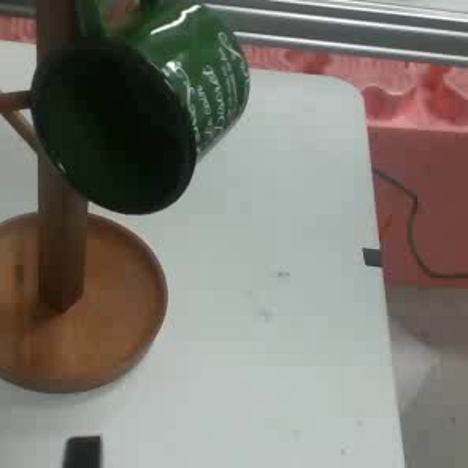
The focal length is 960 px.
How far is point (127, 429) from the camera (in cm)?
62.3
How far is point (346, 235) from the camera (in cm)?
74.8
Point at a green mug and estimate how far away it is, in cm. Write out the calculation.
Location: (130, 103)
Opposite edges: (71, 186), (189, 1)
Apparent size = sqrt((189 - 71)**2 + (186 - 1)**2) = 219 px
True size ~ 10.9 cm
Distance = focal length * true size / apparent size = 960 * 10.9 / 219 = 47.8 cm
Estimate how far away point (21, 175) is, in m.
0.757
